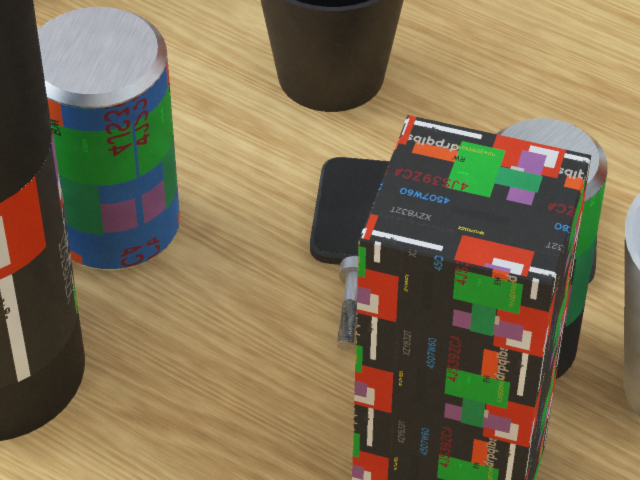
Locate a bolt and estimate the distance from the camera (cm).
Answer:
(348, 303), 92.5 cm

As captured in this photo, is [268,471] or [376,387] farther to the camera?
[268,471]

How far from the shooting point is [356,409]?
0.788m

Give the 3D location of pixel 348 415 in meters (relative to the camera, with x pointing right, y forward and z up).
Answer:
(0.013, 0.895, -0.082)

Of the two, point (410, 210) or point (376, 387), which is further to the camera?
point (376, 387)

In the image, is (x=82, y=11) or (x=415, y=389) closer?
(x=415, y=389)

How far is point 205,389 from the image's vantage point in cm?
90.5

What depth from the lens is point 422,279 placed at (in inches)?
28.12

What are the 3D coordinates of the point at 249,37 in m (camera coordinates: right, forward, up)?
(-0.039, 1.063, 0.112)

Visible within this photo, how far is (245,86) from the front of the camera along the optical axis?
1.038 meters

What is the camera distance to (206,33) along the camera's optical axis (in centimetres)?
106.5

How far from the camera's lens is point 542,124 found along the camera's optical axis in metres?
0.832

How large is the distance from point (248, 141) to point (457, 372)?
29.5 cm

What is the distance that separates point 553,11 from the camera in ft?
3.536

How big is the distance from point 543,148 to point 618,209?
251 millimetres

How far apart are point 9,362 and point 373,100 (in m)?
0.280

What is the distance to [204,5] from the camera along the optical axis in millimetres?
1080

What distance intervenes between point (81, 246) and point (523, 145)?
0.280 metres
